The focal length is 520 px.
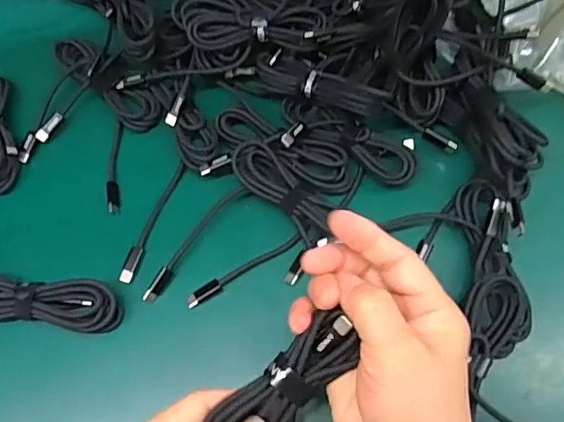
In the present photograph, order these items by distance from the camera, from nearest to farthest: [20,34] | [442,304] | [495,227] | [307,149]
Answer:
[442,304], [495,227], [307,149], [20,34]

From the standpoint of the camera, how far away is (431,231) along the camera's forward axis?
1.225 feet

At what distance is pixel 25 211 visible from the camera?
402mm

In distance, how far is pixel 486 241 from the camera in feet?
1.143

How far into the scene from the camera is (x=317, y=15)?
40.0cm

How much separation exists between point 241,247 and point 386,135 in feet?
0.459

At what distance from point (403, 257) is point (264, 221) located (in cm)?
15.0

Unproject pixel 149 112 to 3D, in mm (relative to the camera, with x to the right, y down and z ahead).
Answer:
(-107, -79, 414)

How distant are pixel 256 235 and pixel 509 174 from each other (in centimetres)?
18.2

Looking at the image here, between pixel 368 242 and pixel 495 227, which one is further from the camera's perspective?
pixel 495 227

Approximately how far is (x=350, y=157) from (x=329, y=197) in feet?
0.117

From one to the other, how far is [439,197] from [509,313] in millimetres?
97

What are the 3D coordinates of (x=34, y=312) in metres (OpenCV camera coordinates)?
(-0.167, 0.069, 0.349)

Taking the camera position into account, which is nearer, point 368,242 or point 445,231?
point 368,242

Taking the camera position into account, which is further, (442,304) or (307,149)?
(307,149)

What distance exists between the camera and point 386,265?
26.3 cm

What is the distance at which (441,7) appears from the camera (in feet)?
1.087

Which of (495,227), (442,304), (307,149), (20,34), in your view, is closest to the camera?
(442,304)

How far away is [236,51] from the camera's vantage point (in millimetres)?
399

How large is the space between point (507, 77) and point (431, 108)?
0.074 metres

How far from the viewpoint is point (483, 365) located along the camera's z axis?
1.038 ft

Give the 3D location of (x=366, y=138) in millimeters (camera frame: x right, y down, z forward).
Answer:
(63, -53, 384)

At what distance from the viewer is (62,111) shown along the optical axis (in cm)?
41.7
